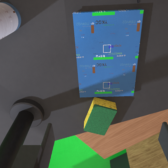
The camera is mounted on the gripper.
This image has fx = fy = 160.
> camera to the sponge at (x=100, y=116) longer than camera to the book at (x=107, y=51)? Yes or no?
Yes
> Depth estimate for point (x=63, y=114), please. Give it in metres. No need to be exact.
Point (x=63, y=114) sits about 0.46 m away.
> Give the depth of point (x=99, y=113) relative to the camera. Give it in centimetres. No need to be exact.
I'd say 41 cm.
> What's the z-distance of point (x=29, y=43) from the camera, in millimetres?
362 mm from the camera.
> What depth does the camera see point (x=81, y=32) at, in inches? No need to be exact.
Around 13 in.
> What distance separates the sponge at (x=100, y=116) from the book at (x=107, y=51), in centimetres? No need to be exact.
I'd say 17 cm.
